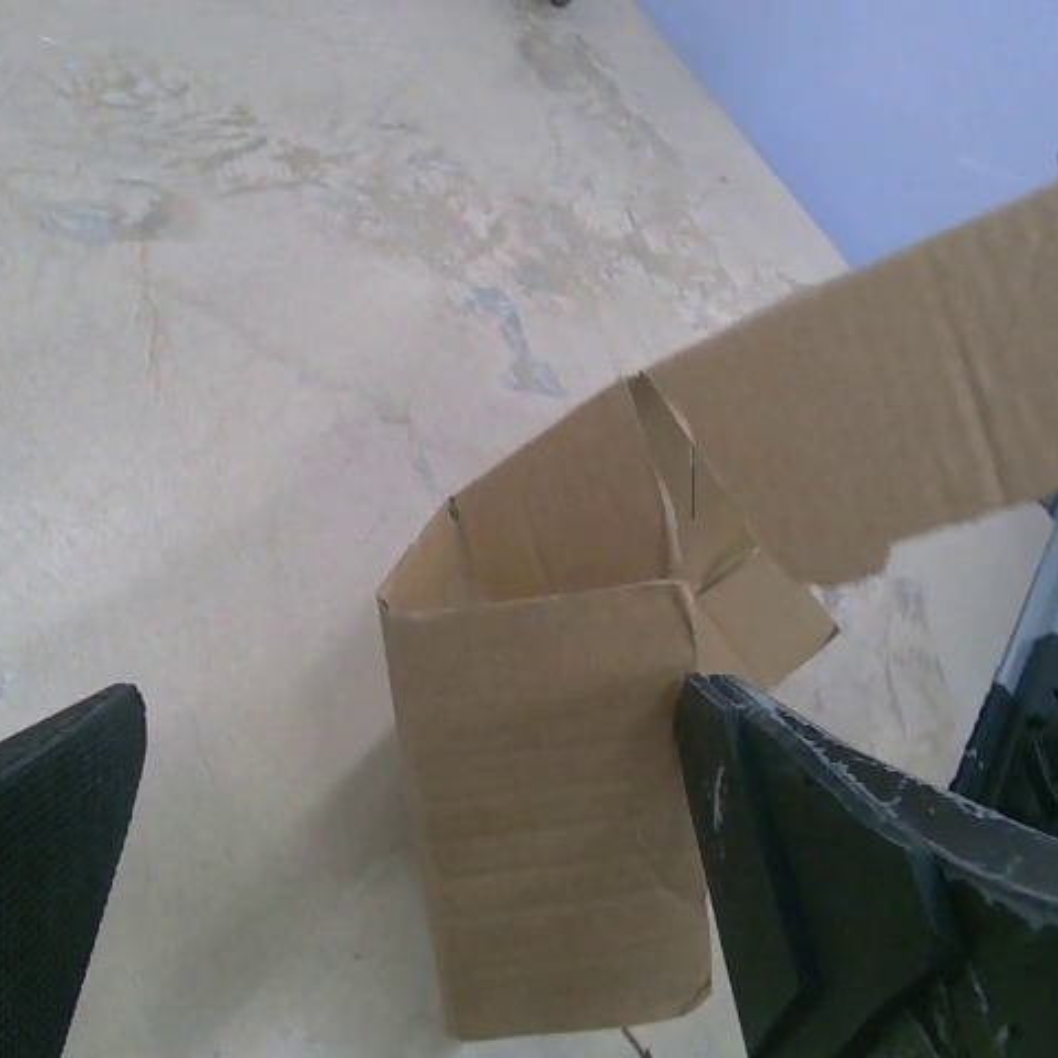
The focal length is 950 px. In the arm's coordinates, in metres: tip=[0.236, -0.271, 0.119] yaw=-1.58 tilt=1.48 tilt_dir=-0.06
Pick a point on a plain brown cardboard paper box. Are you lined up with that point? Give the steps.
Plain brown cardboard paper box: at (984, 375)
Going straight down, the gripper lands at: (410, 703)
Gap right in the picture ≈ 0.048 m
Gap up in the picture ≈ 0.029 m
Picture right, in the arm's axes = (cos(yaw), sin(yaw)) = (cos(-1.58), sin(-1.58)) = (-0.009, -1.000)
Picture up, in the arm's axes = (-sin(yaw), cos(yaw)) = (1.000, -0.009)
Move = gap right * picture right + gap up * picture up = 0.048 * (-0.009, -1.000) + 0.029 * (1.000, -0.009) = (0.029, -0.048) m
Target = tip + move = (0.236, -0.271) + (0.029, -0.048) = (0.265, -0.319) m
Length of the move = sqrt(0.029^2 + (-0.048)^2) = 0.056 m
Lined up (within 0.02 m)? 0.056 >= 0.02, so no
